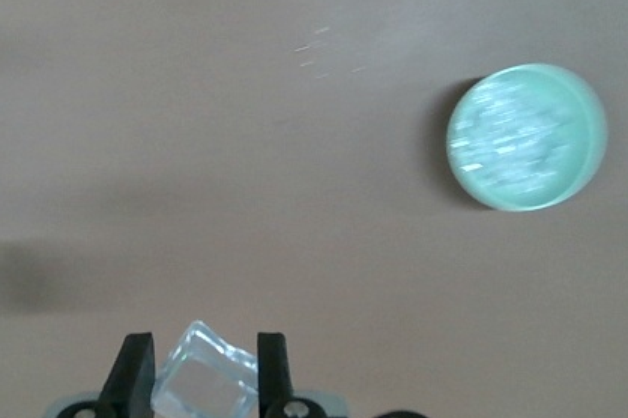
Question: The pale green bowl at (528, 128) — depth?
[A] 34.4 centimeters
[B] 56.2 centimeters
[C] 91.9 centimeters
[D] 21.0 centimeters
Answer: B

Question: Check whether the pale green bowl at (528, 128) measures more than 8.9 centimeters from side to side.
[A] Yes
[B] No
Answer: A

